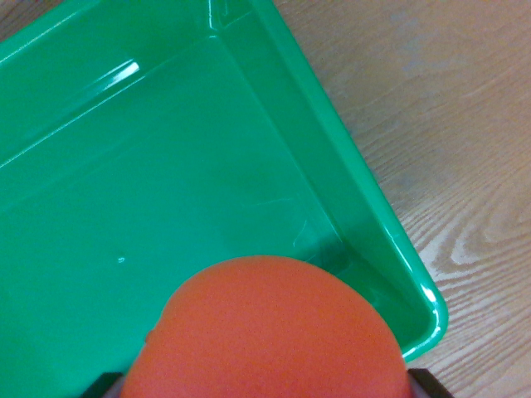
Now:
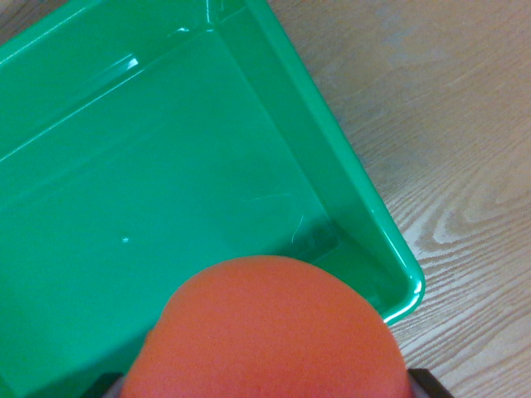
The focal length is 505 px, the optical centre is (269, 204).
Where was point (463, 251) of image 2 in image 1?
[482, 273]
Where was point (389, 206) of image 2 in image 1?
[404, 223]
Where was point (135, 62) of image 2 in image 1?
[136, 67]
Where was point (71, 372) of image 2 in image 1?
out of view
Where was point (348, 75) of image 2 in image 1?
[361, 84]
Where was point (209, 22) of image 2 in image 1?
[212, 28]
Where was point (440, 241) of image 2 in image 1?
[459, 262]
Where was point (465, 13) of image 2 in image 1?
[487, 19]
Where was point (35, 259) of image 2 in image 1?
[25, 278]
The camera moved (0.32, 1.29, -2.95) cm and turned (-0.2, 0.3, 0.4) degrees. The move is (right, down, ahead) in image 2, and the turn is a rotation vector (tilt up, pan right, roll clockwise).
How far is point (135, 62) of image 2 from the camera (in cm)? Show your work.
Same point in image 1: (136, 67)
Lens distortion: small
Without the rotation = (136, 67) rotated by (0.2, -0.3, -0.4) degrees = (132, 66)
Disparity in y = 66 - 62 = 4 px, too small to triangulate
Depth by eye ≈ 43.2 cm
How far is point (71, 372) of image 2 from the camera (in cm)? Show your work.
Same point in image 1: out of view, so can't triangulate
Depth by eye ≈ 48.4 cm
